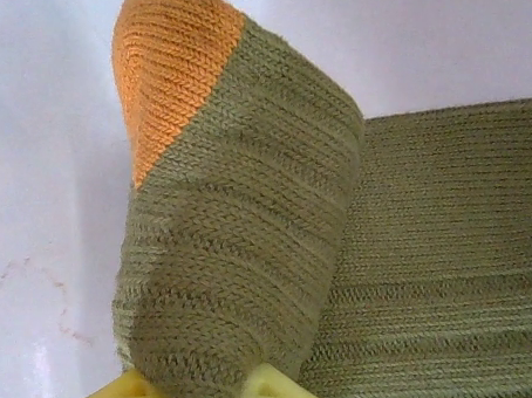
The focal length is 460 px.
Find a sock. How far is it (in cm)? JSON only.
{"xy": [244, 136], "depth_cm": 8.7}
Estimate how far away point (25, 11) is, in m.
0.175
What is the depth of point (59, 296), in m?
0.130
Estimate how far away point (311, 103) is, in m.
0.092
